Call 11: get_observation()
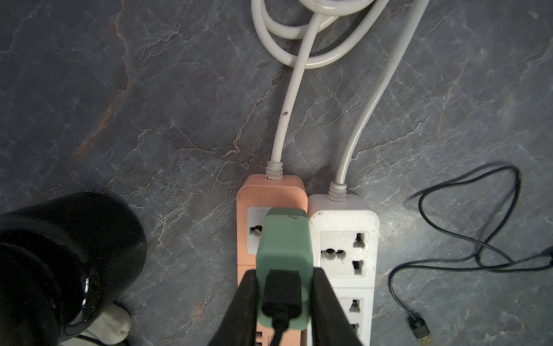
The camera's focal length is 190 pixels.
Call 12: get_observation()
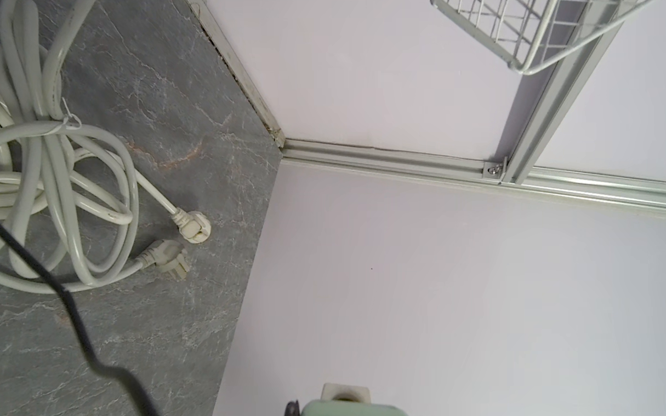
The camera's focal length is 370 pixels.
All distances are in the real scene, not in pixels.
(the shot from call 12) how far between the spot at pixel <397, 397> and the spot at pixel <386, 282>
17.2 cm
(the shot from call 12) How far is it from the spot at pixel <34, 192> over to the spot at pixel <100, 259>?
12.8 cm
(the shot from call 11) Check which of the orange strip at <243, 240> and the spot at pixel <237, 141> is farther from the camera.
the spot at pixel <237, 141>
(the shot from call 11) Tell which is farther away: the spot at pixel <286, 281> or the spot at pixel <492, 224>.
the spot at pixel <492, 224>
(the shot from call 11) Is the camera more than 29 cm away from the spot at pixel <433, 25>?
nope
